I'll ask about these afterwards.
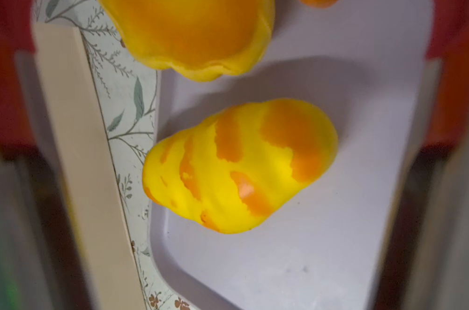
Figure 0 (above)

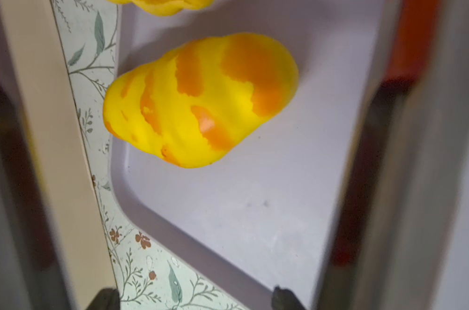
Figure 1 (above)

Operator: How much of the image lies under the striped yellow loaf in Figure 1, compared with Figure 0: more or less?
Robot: more
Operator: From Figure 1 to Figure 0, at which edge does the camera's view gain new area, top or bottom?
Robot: top
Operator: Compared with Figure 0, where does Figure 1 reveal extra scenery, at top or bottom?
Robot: bottom
